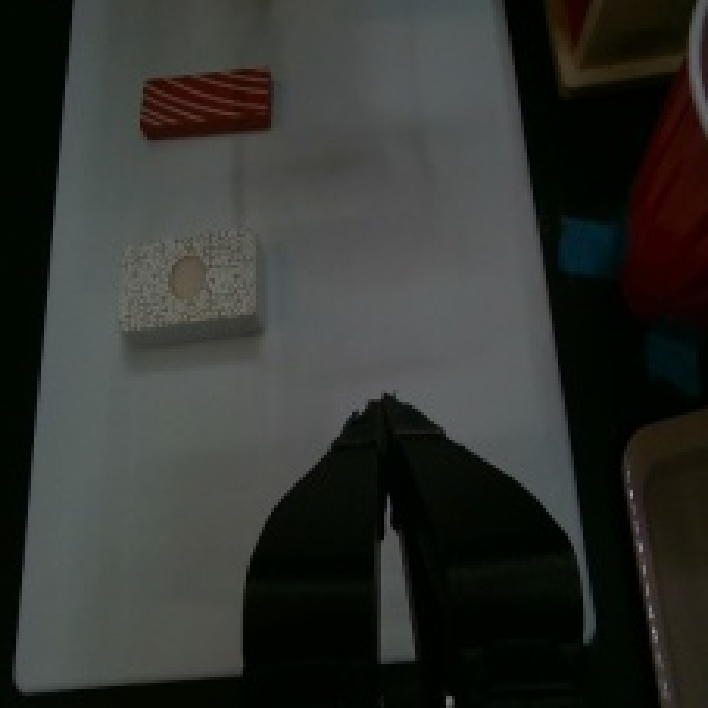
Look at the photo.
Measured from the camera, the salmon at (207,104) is 27.3 cm away.
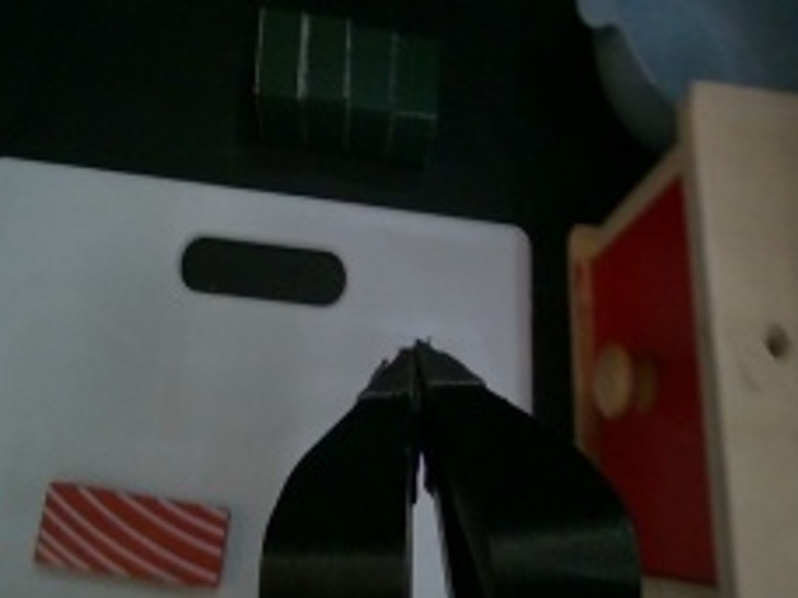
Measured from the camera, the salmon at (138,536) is 21.8 cm away.
